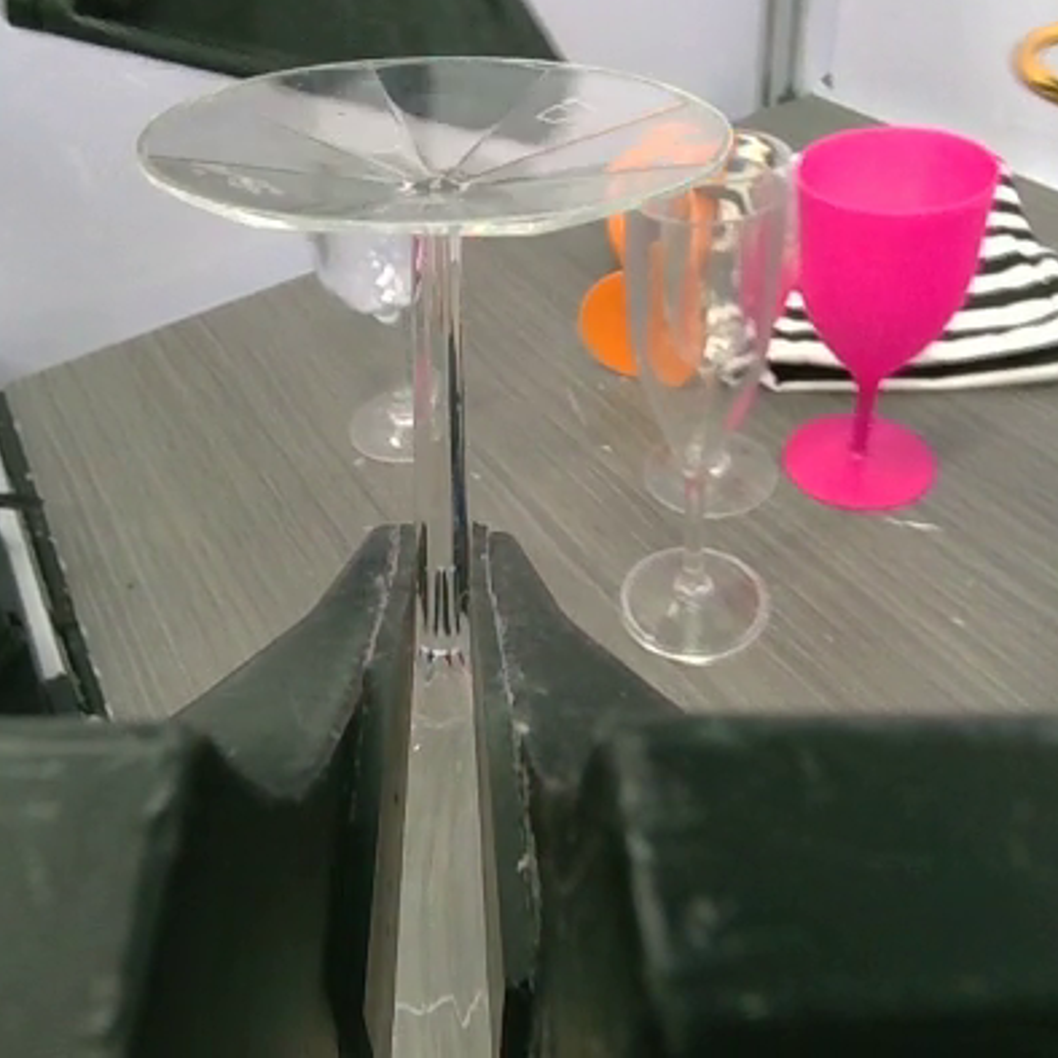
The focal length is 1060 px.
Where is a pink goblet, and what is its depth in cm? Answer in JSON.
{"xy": [908, 240], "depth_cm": 42.3}
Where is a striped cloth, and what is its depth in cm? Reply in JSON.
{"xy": [1027, 326], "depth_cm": 59.3}
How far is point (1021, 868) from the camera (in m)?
0.031
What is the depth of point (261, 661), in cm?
9.6
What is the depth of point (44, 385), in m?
0.697
